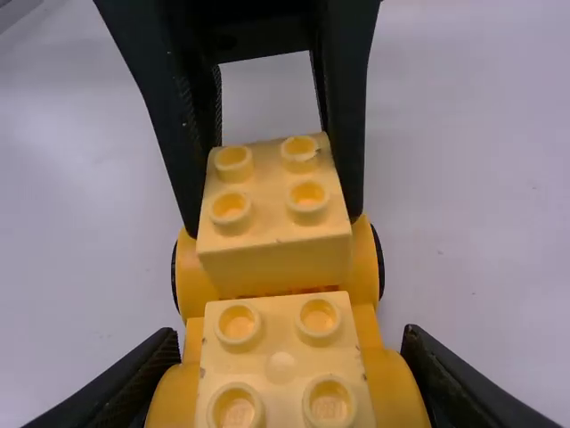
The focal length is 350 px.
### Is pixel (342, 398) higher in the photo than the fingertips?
No.

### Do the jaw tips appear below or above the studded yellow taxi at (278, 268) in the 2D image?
Below.

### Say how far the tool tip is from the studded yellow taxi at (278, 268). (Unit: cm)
About 2.9 cm.

